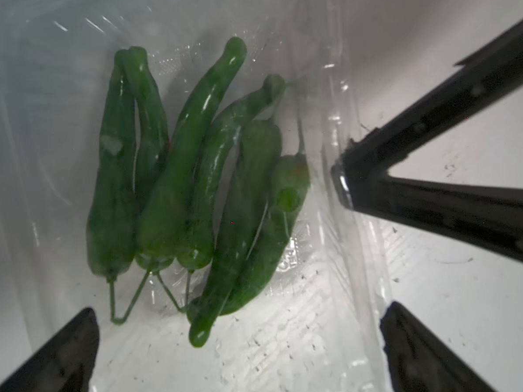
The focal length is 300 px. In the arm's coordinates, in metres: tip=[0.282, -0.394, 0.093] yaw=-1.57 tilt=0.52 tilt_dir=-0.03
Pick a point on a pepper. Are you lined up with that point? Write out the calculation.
Pepper: pixel (226, 264)
Where the gripper would land: (234, 276)
Error right in the picture ≈ -0.004 m
Error up in the picture ≈ 0.005 m
Picture right, in the arm's axes = (cos(yaw), sin(yaw)) = (cos(-1.57), sin(-1.57)) = (0.001, -1.000)
Picture up, in the arm's axes = (-sin(yaw), cos(yaw)) = (1.000, 0.001)
Move = error right × picture right + error up × picture up = -0.004 × (0.001, -1.000) + 0.005 × (1.000, 0.001) = (0.005, 0.004) m
New position = tip + move = (0.282, -0.394) + (0.005, 0.004) = (0.287, -0.390) m
Length of the move = √(0.005² + 0.004²) = 0.006 m
Lined up (within 0.02 m)? 0.006 < 0.02, so yes
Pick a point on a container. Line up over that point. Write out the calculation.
Container: pixel (103, 10)
Where the gripper would land: (234, 276)
Error right in the picture ≈ -0.074 m
Error up in the picture ≈ 0.132 m
Picture right, in the arm's axes = (cos(yaw), sin(yaw)) = (cos(-1.57), sin(-1.57)) = (0.001, -1.000)
Picture up, in the arm's axes = (-sin(yaw), cos(yaw)) = (1.000, 0.001)
Move = error right × picture right + error up × picture up = -0.074 × (0.001, -1.000) + 0.132 × (1.000, 0.001) = (0.132, 0.074) m
New position = tip + move = (0.282, -0.394) + (0.132, 0.074) = (0.414, -0.320) m
Length of the move = √(0.132² + 0.074²) = 0.151 m
Lined up before the move (within 0.02 m)? 0.151 ≥ 0.02, so no
